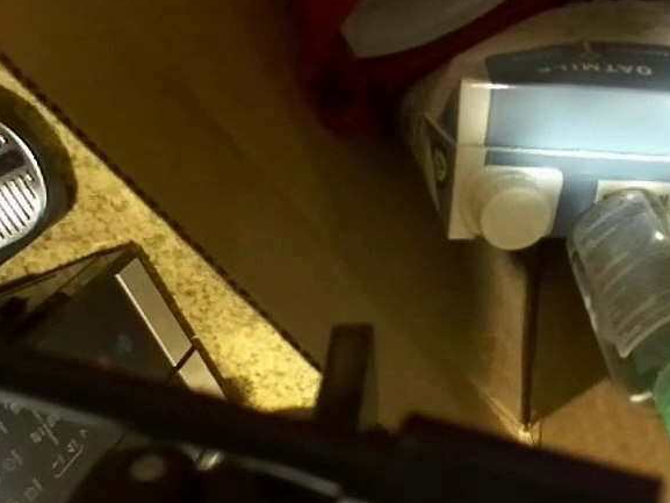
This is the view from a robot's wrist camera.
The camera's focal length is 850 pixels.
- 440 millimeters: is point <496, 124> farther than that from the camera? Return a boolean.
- False
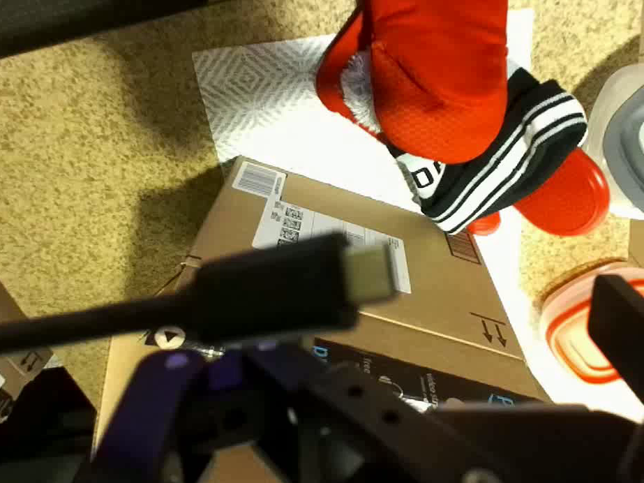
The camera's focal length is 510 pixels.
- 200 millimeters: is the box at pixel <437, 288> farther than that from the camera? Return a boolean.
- True
